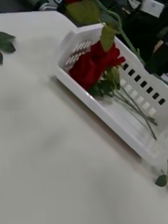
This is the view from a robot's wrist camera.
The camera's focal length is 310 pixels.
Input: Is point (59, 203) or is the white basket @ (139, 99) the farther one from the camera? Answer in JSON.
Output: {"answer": "white basket @ (139, 99)"}
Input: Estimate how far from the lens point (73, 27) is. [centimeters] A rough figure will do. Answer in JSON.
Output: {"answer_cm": 114}
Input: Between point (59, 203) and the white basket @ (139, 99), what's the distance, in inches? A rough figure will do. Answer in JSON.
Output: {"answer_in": 22}
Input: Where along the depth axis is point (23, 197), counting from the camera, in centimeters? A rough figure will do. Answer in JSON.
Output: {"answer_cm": 45}
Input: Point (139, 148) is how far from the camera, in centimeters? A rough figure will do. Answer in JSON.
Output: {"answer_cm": 73}
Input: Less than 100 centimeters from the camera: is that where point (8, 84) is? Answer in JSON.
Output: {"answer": true}
